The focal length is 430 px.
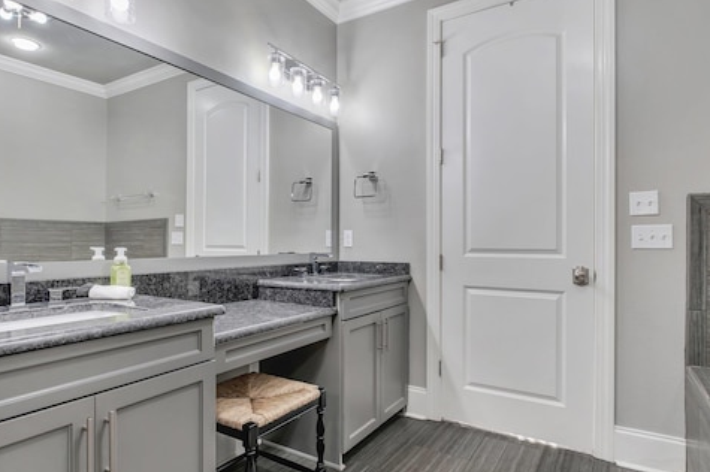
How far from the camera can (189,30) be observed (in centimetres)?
206

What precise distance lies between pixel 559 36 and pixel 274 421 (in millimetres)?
2363

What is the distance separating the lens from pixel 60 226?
64.2 inches

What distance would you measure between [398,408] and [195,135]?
1.93 metres

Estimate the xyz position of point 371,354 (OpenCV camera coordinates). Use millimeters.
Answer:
(92, 650, 2371)

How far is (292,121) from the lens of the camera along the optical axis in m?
2.71

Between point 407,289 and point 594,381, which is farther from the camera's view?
point 407,289

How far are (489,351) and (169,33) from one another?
232 centimetres

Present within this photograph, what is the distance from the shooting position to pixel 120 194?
1.80 m

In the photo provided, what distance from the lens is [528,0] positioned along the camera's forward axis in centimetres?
240

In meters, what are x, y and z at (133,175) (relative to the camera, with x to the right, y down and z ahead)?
(-0.93, -0.25, 1.84)

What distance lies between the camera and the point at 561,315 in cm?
230

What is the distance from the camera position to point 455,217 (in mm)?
2610

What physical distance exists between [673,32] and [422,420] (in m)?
2.46

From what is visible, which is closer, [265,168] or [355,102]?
[265,168]

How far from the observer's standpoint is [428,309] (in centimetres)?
269

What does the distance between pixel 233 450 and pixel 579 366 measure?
1.83m

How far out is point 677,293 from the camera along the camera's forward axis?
2.02m

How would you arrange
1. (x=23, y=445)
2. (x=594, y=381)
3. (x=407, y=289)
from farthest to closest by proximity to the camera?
(x=407, y=289) → (x=594, y=381) → (x=23, y=445)

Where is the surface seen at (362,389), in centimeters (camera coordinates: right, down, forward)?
(4, 81, 229)

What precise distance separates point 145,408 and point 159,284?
768 mm

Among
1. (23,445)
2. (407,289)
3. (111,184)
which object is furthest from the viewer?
(407,289)

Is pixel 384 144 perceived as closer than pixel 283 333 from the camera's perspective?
No
